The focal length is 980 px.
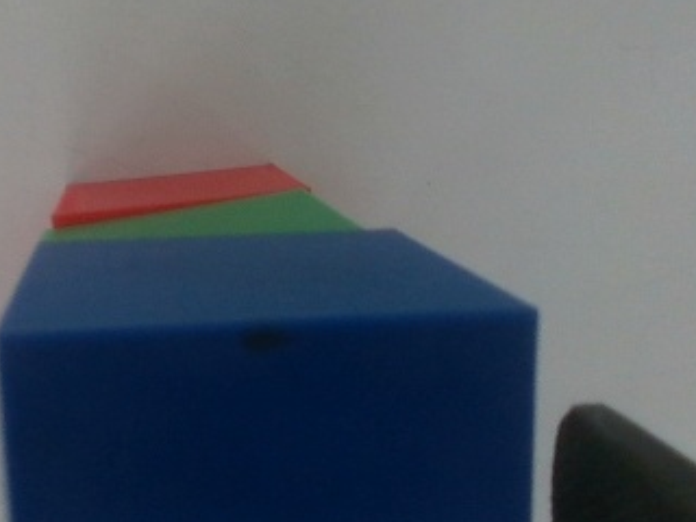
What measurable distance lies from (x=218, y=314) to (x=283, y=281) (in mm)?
29

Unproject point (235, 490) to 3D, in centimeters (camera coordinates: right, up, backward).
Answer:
(-1.4, -2.8, -12.0)

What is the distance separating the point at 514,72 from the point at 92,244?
11.3cm

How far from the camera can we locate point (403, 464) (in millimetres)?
127

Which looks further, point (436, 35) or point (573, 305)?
point (573, 305)

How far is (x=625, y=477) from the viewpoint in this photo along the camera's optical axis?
0.10 meters

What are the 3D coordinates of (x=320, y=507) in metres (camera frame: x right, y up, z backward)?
(-0.003, -0.031, -0.124)

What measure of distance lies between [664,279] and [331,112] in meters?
0.10

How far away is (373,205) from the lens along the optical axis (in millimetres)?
238

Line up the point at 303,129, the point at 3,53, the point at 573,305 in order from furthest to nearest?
the point at 573,305
the point at 303,129
the point at 3,53

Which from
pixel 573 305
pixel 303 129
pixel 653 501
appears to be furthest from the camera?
pixel 573 305

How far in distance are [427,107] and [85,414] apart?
0.468ft

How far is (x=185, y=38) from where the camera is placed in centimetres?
22.0

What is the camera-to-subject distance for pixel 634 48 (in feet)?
0.81

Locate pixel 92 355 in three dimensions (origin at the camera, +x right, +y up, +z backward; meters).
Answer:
(-0.030, -0.011, -0.115)

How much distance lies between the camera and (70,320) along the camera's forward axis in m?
0.12

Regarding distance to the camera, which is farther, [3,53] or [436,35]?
[436,35]

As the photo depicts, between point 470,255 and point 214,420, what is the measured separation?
0.450 ft

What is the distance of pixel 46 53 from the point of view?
213 millimetres

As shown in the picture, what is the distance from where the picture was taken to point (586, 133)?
0.812ft

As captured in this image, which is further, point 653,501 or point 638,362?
point 638,362

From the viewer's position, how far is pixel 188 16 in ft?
0.72

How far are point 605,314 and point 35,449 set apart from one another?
6.89 inches
